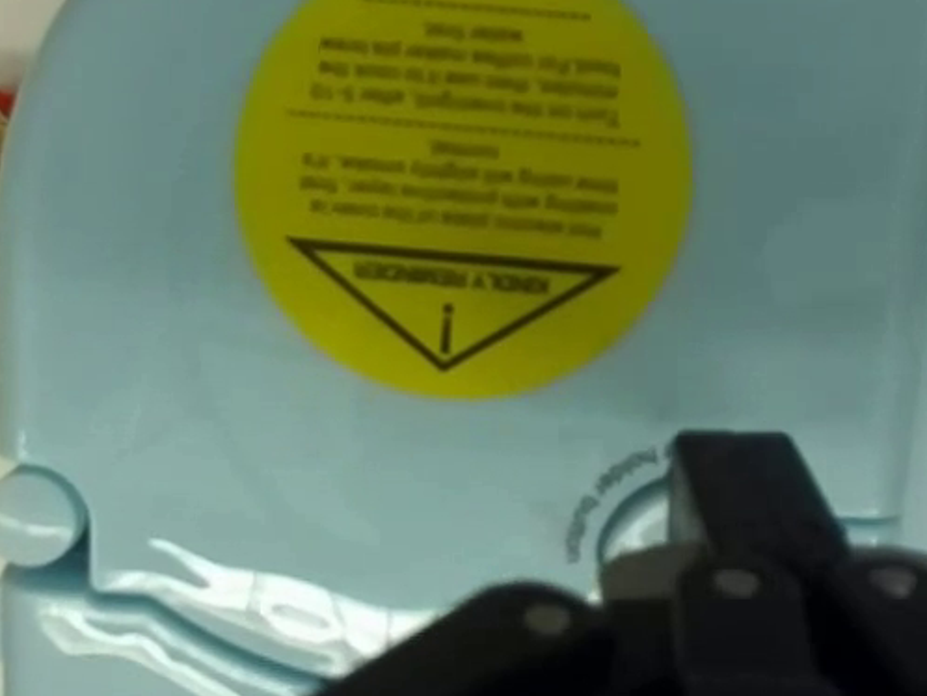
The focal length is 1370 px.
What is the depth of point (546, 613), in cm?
12.0
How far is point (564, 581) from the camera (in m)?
0.205
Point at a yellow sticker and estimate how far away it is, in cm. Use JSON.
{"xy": [464, 157], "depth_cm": 19.2}
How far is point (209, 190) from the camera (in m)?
0.194
